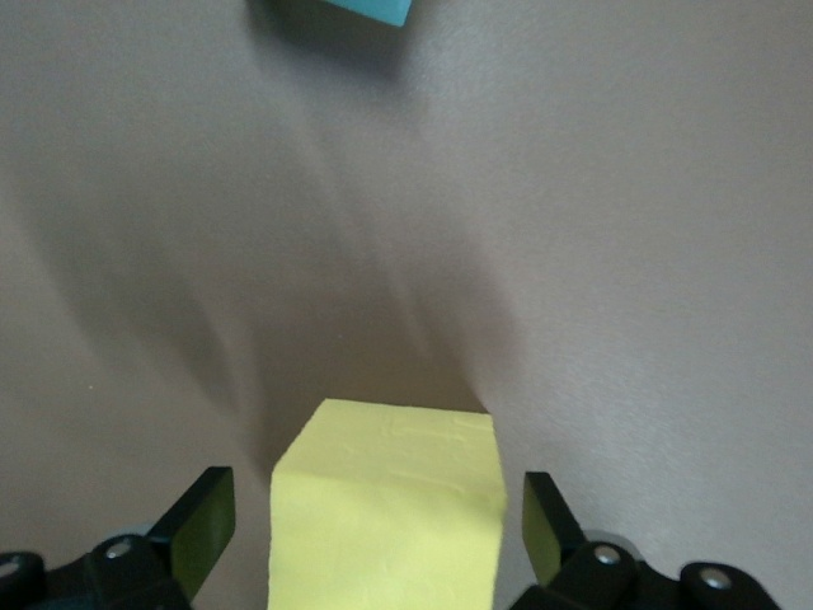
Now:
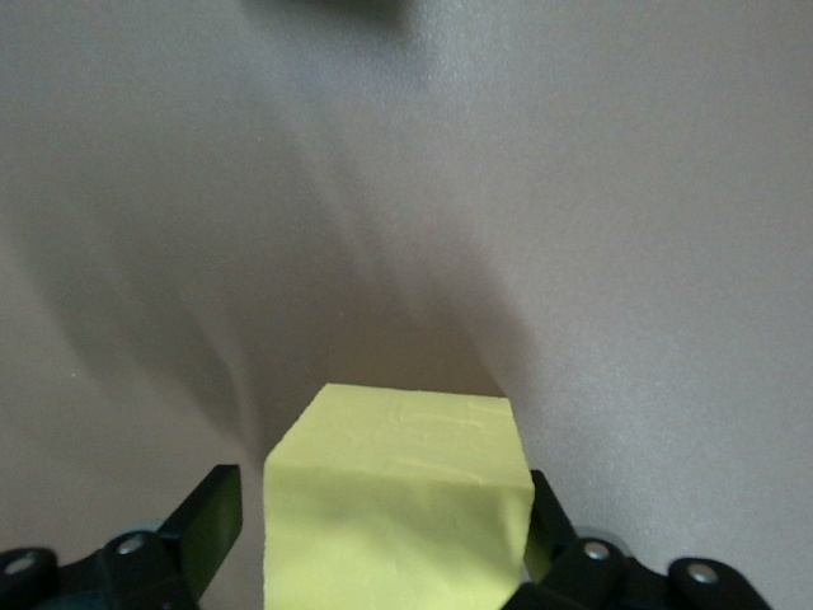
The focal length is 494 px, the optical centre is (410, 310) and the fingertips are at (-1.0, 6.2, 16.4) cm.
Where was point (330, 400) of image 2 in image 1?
[329, 415]
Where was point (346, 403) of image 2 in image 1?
[343, 418]
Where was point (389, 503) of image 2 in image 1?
[381, 510]
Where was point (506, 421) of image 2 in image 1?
[487, 436]
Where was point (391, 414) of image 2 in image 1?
[384, 429]
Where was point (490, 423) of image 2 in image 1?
[473, 438]
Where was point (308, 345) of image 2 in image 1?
[309, 361]
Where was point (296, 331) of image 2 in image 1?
[299, 348]
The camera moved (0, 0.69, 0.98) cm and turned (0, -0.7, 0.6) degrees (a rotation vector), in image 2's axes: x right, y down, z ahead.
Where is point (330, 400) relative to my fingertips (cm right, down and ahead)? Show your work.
Same point in image 1: (329, 415)
Lens distortion: small
With the camera's turn undone = (329, 415) rotated by (0, 0.7, -0.6) degrees = (336, 416)
Disparity in y = 416 - 400 = 16 px
Pixels from centre = 416 - 310 = 106 px
Depth = (focal length × move down - pixels from centre × move ahead) / disparity = (494 × 0.69 - 106 × 0.98) / 16 = (340.86 - 103.88) / 16 = 236.98 / 16 = 14.8 cm
Right of the camera = (x - centre x) × depth / focal length = (330 - 410) × 14.8 / 494 = -2.4 cm
Down from the camera = (y - centre y) × depth / focal length = (400 - 310) × 14.8 / 494 = 2.7 cm
From the fingertips = (right, down, depth) - fingertips = (-2.4, 2.7, 14.8) - (-1.0, 6.2, 16.4) = (-1.4, -3.5, -1.6) cm
Between the fingers? no
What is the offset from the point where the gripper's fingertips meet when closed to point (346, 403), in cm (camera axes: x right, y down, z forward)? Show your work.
Same point in image 1: (343, 418)
Lens distortion: small
With the camera's turn undone = (343, 418) rotated by (0, 0.7, -0.6) degrees = (350, 418)
Disparity in y = 418 - 403 = 15 px
Pixels from centre = 418 - 310 = 108 px
Depth = (focal length × move down - pixels from centre × move ahead) / disparity = (494 × 0.69 - 108 × 0.98) / 15 = (340.86 - 105.84) / 15 = 235.02 / 15 = 15.7 cm
Right of the camera = (x - centre x) × depth / focal length = (346 - 410) × 15.7 / 494 = -2.0 cm
Down from the camera = (y - centre y) × depth / focal length = (403 - 310) × 15.7 / 494 = 3.0 cm
From the fingertips = (right, down, depth) - fingertips = (-2.0, 3.0, 15.7) - (-1.0, 6.2, 16.4) = (-1.0, -3.2, -0.7) cm
Between the fingers? no
